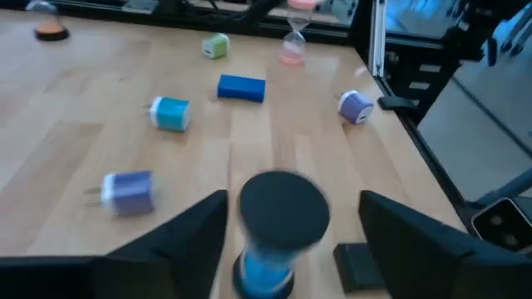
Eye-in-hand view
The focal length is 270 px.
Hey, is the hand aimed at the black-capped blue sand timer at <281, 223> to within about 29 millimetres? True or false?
True.

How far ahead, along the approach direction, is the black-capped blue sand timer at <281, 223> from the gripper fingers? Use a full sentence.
Looking down the gripper's axis, the fingertips are behind the black-capped blue sand timer at <281, 223> by 0.7 centimetres.

